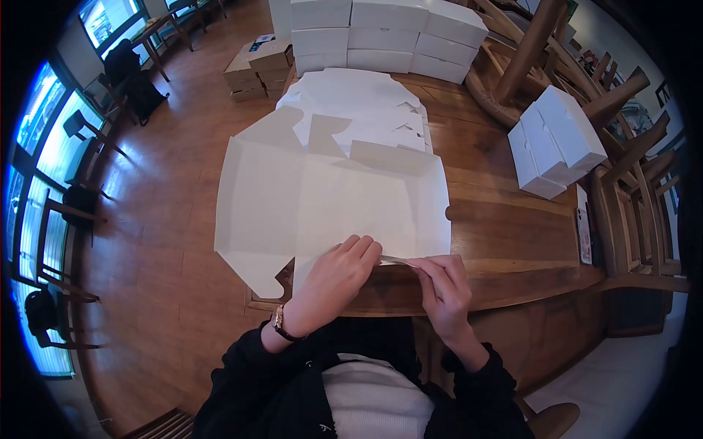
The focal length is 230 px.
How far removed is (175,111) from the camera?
1.448 metres

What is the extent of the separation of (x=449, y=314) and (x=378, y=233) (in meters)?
0.164

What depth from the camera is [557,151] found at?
283 mm

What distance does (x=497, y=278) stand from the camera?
0.354 m

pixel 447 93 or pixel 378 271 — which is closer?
pixel 378 271

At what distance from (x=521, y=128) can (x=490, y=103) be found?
101mm

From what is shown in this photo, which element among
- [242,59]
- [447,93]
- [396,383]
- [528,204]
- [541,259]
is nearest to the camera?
[396,383]

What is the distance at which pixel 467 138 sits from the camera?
444 mm

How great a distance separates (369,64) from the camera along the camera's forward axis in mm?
460

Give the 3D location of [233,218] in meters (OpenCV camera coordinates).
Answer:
(-0.162, -0.007, 0.280)

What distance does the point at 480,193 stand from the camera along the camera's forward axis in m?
0.398

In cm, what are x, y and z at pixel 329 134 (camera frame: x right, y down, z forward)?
(-3.3, -13.8, 32.8)

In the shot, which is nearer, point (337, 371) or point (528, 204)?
point (337, 371)

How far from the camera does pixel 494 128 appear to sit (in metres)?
0.458

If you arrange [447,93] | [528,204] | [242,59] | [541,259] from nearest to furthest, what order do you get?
[541,259]
[528,204]
[447,93]
[242,59]

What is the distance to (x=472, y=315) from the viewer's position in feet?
1.857

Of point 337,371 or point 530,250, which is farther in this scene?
point 530,250

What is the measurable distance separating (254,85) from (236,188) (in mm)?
1458

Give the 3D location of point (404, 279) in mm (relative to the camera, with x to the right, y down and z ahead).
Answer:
(84, 89, 346)

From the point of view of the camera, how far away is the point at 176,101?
1.508m

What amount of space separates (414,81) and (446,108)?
0.114 m

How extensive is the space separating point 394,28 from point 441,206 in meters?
0.418

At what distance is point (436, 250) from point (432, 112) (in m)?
0.339
